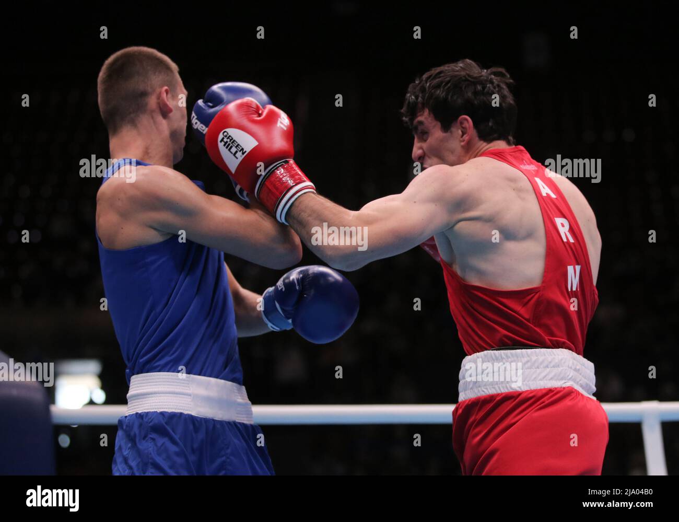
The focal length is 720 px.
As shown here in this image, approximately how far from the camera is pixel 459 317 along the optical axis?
7.61ft

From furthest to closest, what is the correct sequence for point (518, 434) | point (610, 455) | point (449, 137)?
point (610, 455)
point (449, 137)
point (518, 434)

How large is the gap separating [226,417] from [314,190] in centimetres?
75

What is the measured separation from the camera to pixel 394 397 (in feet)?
22.2

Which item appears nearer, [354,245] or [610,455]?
[354,245]

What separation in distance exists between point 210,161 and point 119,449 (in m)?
6.81

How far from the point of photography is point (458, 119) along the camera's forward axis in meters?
2.50

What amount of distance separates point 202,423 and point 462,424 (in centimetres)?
78

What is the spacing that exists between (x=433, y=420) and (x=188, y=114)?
623cm

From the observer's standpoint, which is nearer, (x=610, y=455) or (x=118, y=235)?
(x=118, y=235)

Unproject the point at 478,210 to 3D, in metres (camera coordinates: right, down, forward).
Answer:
(0.43, -0.15, 2.22)

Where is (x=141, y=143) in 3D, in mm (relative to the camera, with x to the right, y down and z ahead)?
(-641, -378, 2332)

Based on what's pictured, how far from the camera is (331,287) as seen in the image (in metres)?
2.40

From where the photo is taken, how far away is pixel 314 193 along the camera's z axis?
7.51ft

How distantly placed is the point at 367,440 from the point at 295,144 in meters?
4.09

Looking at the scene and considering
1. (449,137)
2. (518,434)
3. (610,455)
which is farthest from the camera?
(610,455)

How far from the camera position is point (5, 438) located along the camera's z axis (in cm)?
187

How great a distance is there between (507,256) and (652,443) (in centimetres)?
114

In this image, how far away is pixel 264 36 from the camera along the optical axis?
977 cm

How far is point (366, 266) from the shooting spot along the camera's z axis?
7.62 m

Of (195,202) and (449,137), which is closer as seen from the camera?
(195,202)

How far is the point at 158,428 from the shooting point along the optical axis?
79.8 inches

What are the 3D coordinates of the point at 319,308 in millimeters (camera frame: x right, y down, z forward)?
(-66, 157, 2377)
